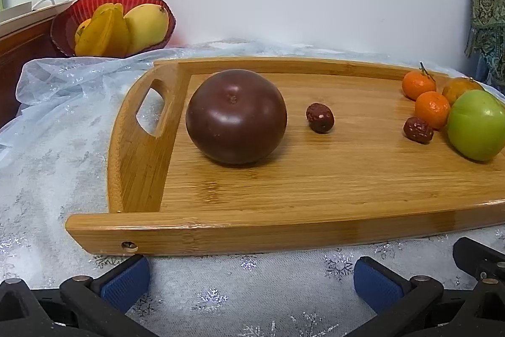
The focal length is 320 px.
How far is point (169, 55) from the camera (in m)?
0.401
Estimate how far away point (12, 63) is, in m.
0.333
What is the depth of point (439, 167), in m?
0.212
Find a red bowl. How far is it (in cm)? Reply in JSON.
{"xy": [64, 26], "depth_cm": 42.2}
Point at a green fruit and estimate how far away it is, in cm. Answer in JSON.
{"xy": [479, 123], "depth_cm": 19.8}
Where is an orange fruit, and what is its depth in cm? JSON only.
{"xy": [418, 81], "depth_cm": 29.5}
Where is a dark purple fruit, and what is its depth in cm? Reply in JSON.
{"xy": [237, 118], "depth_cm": 18.0}
